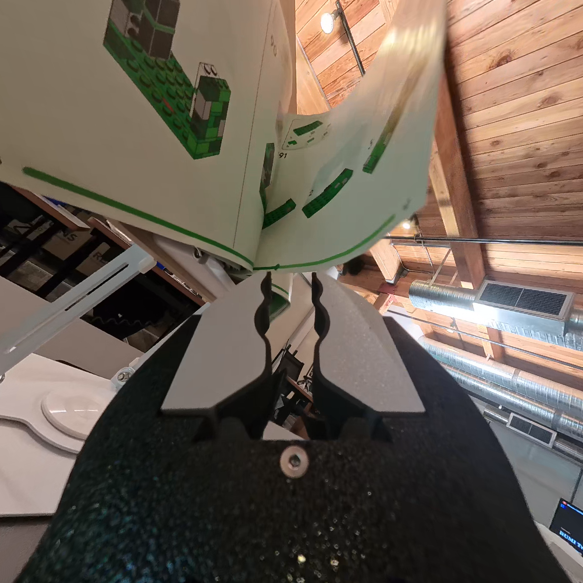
camera to the spot at pixel (x=235, y=153) distance pls
Use cm. No need to be exact. Answer in JSON.
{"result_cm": 13}
how far is it the spot at pixel (x=197, y=102) to the spot at pixel (x=199, y=405)
Use cm. No need to be exact. Answer in JSON.
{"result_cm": 12}
Of the spot at pixel (x=199, y=405) and the spot at pixel (x=473, y=351), which sits deeper in the scene? Answer in JSON.
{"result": "spot at pixel (x=473, y=351)"}
